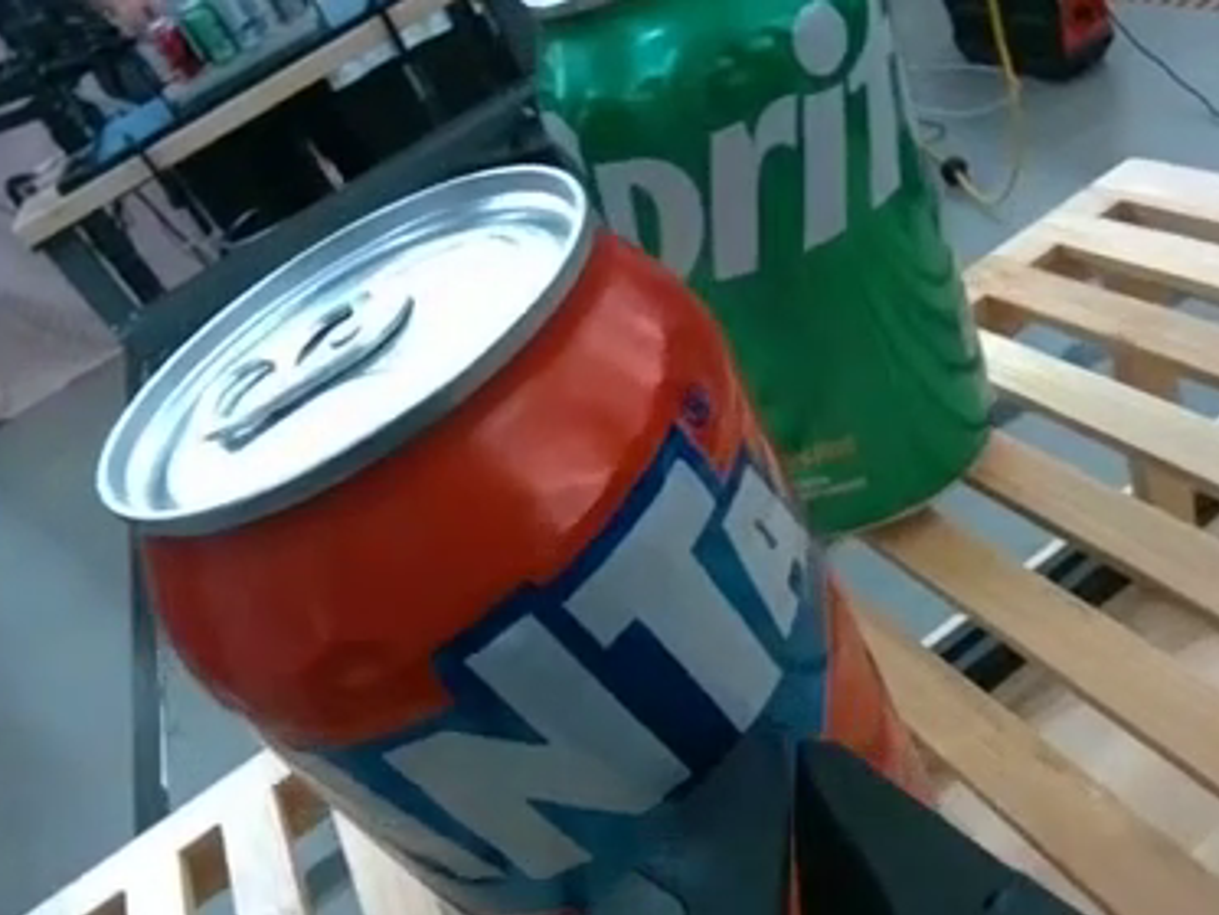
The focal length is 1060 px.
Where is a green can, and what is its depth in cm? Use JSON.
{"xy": [723, 102], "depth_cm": 17.1}
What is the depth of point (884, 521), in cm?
22.8
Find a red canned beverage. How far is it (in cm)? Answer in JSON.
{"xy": [491, 583], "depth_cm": 9.4}
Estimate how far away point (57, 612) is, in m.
2.770
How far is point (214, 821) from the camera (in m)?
0.258
